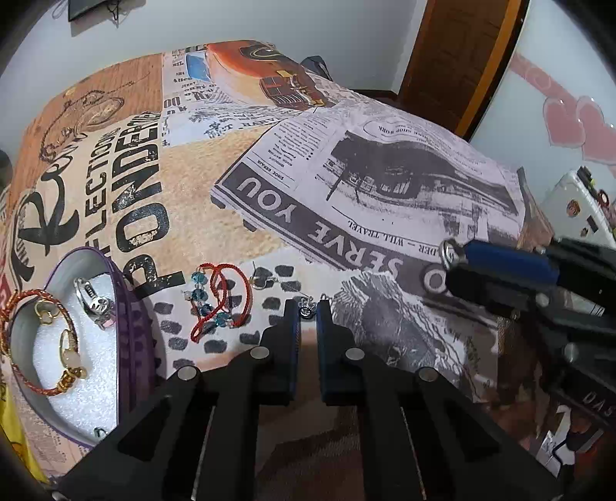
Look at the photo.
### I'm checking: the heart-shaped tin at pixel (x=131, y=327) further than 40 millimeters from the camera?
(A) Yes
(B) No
(A) Yes

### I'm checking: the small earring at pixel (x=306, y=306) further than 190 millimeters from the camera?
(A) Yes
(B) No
(B) No

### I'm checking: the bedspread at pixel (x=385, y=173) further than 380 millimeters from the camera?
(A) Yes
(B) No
(B) No

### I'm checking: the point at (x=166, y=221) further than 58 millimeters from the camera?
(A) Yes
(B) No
(A) Yes

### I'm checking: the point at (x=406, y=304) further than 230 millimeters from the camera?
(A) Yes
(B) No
(B) No

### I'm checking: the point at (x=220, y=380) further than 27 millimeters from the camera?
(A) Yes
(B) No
(A) Yes

